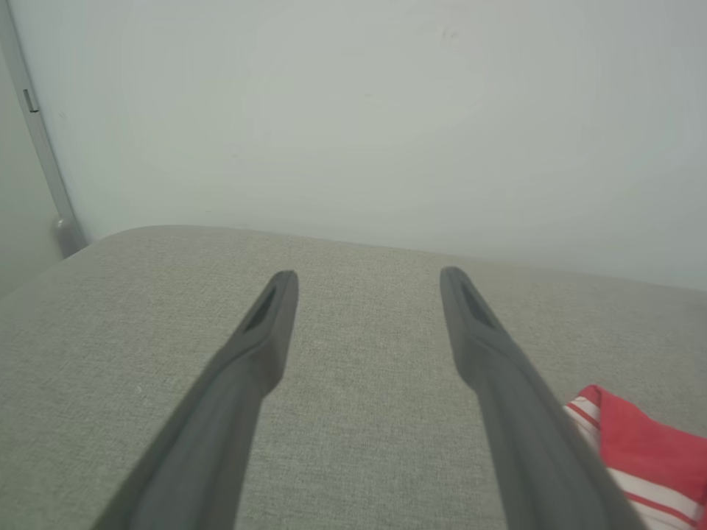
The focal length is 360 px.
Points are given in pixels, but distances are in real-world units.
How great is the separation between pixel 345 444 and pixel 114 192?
2.311 ft

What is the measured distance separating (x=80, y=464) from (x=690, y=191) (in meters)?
0.800

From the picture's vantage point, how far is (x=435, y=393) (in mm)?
259

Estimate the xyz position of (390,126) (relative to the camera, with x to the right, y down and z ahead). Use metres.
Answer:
(0.058, -0.216, 0.554)

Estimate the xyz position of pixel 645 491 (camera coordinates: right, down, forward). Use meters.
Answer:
(0.170, 0.134, 0.194)

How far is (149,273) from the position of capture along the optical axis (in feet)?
1.259

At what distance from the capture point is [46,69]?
600 mm

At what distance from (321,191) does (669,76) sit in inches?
21.70

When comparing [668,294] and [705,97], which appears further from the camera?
[705,97]

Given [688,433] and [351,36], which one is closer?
[688,433]

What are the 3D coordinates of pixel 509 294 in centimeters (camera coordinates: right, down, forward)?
(16.8, 3.1, 37.8)

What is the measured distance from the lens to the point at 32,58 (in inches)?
23.38

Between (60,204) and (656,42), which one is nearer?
(656,42)

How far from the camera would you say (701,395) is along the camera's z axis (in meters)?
0.260

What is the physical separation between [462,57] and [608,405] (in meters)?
0.470

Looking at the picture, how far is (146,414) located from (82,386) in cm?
5.9

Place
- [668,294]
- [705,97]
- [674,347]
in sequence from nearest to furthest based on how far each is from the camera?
1. [674,347]
2. [668,294]
3. [705,97]

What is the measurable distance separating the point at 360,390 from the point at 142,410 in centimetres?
14.1

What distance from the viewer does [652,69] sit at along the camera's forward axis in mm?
449

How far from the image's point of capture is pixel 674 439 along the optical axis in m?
0.215

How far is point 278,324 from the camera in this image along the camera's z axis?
0.087 metres

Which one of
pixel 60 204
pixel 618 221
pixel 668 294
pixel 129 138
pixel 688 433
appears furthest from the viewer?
pixel 60 204

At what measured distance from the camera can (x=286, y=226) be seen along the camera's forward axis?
2.224 feet
